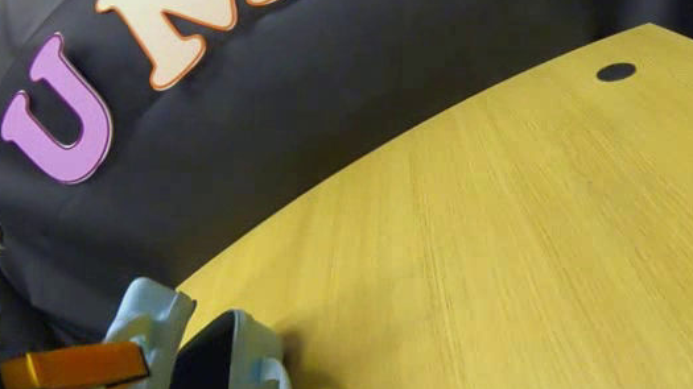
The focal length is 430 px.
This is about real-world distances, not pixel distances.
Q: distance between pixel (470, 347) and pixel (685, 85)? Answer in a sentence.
distance from pixel (470, 347) to pixel (685, 85) is roughly 418 mm
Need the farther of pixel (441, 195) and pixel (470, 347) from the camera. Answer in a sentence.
Between pixel (441, 195) and pixel (470, 347), the one lying at greater depth is pixel (441, 195).
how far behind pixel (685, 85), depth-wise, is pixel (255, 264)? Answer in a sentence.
Subtracting the depth of pixel (685, 85) from that of pixel (255, 264) gives 361 mm.
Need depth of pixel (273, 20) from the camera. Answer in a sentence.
Measured from the camera, pixel (273, 20) is 656 mm away.
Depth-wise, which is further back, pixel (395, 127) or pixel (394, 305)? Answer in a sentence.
Checking pixel (395, 127) against pixel (394, 305), the farther from the camera turns out to be pixel (395, 127).
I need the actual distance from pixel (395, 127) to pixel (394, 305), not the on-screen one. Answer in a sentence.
In the real scene, pixel (395, 127) and pixel (394, 305) are separated by 414 mm, point to point.
